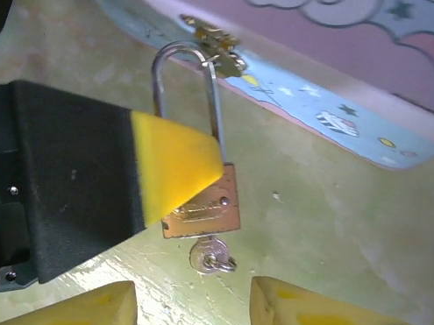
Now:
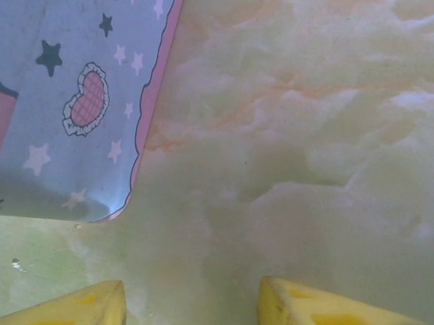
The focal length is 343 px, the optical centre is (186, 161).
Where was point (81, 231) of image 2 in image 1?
[338, 190]
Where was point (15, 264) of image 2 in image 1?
[275, 195]
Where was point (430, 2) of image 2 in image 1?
out of view
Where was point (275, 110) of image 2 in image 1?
out of view
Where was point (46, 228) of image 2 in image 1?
[308, 178]
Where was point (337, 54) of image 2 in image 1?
out of view
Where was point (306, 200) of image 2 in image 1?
out of view
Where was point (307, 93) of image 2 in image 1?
out of view
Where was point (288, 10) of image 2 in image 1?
out of view
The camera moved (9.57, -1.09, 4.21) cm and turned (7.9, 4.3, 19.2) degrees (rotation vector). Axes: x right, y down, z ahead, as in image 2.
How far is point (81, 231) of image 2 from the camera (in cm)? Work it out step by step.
Same point in image 1: (338, 190)
Lens distortion: small
Corrected for the turn = (338, 190) rotated by (-7.9, -4.3, -19.2) degrees = (319, 189)
Disparity in x = 319 - 81 = 238 px
Pixels from centre = 319 - 186 = 133 px
Depth = (focal length * move right - pixels from centre * move ahead) / disparity = (343 * 9.57 - 133 * 4.21) / 238 = (3282.51 - 559.93) / 238 = 2722.58 / 238 = 11.4 cm
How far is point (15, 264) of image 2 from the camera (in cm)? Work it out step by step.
Same point in image 1: (275, 195)
Lens distortion: small
Corrected for the turn = (275, 195) rotated by (-7.9, -4.3, -19.2) degrees = (264, 215)
Disparity in x = 264 - 15 = 249 px
Pixels from centre = 264 - 186 = 78 px
Depth = (focal length * move right - pixels from centre * move ahead) / disparity = (343 * 9.57 - 78 * 4.21) / 249 = (3282.51 - 328.38) / 249 = 2954.13 / 249 = 11.9 cm
